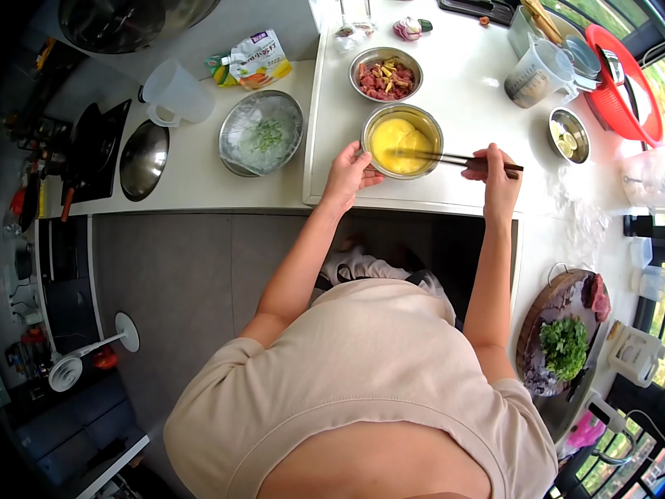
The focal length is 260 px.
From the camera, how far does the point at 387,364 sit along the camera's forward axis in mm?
202

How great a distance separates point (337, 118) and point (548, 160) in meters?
0.498

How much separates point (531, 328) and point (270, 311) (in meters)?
0.536

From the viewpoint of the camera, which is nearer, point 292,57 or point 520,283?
point 520,283

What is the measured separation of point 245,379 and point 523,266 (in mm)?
547

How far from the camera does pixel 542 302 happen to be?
1.342 feet

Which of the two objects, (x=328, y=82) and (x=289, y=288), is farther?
(x=328, y=82)

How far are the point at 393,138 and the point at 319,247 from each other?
9.89 inches

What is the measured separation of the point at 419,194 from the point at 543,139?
36.3cm

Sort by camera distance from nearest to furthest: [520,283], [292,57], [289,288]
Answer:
[289,288]
[520,283]
[292,57]

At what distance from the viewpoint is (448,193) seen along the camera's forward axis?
454mm

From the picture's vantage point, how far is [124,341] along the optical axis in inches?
61.80

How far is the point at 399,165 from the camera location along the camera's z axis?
0.431 meters

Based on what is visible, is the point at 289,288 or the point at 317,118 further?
the point at 317,118

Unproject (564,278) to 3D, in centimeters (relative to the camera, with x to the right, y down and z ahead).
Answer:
(51.7, 6.6, 39.5)

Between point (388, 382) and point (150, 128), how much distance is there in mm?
941

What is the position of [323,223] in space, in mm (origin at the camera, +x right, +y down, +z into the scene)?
(-14, -39, 392)

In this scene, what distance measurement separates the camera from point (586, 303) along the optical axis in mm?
369

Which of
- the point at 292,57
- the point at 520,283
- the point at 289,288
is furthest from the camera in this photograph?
the point at 292,57

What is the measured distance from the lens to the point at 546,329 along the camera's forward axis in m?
0.394

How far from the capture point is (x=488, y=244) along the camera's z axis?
0.327 metres

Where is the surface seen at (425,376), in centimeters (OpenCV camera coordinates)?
(7.9, 11.1, 19.2)

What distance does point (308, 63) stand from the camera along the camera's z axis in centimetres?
56.8
